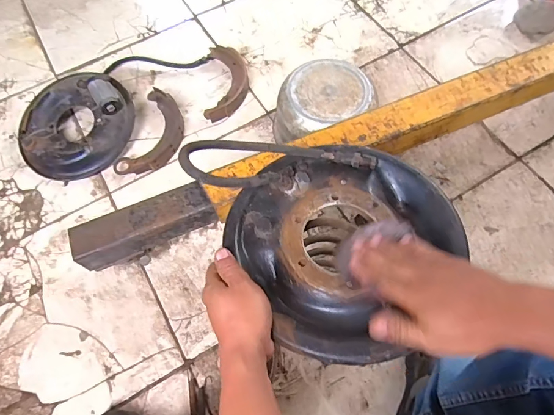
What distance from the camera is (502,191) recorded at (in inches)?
31.50

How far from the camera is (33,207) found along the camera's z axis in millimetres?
818

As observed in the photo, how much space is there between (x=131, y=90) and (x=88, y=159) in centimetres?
22.7

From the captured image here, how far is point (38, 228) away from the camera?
0.80 meters

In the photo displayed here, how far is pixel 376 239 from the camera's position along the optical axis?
0.43 m

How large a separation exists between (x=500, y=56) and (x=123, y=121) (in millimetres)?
923

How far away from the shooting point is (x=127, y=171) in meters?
0.84

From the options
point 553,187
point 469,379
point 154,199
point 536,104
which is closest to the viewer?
point 469,379

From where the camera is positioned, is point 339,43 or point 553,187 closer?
point 553,187

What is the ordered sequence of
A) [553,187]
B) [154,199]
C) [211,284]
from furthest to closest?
[553,187] → [154,199] → [211,284]

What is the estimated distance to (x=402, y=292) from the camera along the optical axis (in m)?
0.37

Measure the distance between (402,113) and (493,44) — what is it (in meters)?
0.48

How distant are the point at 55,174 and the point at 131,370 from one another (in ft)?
1.52

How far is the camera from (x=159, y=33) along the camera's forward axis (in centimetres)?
101.2

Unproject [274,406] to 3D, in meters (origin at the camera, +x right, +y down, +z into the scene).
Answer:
(-0.002, 0.168, 0.320)

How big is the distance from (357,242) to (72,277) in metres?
0.60

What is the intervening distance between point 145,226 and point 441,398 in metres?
0.49

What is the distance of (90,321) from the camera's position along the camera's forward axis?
28.18 inches

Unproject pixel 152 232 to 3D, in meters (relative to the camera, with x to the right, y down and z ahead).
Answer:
(-0.202, 0.041, 0.614)

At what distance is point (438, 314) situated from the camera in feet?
1.11

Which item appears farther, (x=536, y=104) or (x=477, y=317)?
(x=536, y=104)

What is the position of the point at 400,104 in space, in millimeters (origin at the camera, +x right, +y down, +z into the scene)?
(226, -188, 693)

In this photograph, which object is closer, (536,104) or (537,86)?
(537,86)
